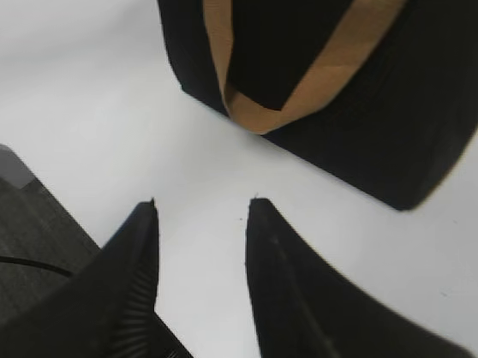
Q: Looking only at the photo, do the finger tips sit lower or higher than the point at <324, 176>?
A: lower
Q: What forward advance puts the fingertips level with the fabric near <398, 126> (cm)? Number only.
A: 14.3
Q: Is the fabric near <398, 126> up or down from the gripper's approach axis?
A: down
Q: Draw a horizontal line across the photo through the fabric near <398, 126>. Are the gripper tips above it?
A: no
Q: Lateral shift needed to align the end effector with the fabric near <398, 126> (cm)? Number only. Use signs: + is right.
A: 12.5
